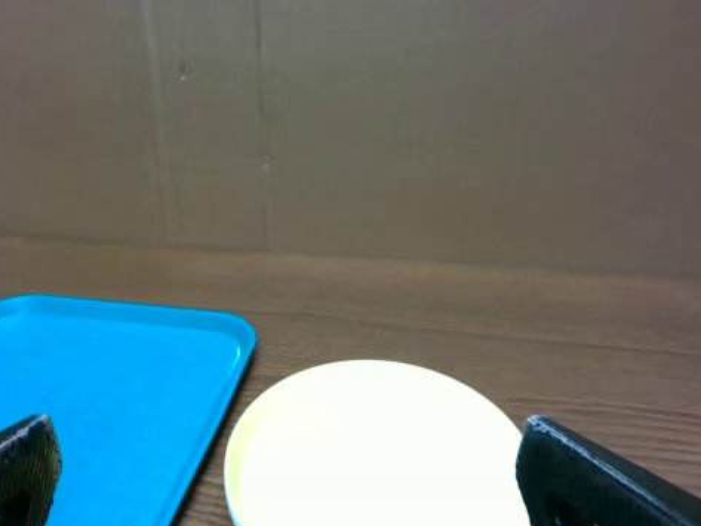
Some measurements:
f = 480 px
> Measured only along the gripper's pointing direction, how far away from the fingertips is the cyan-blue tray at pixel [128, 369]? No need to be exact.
0.26 m
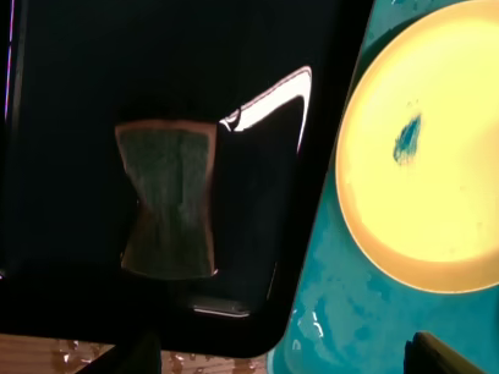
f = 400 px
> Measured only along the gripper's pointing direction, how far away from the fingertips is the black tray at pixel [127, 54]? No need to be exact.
0.17 m
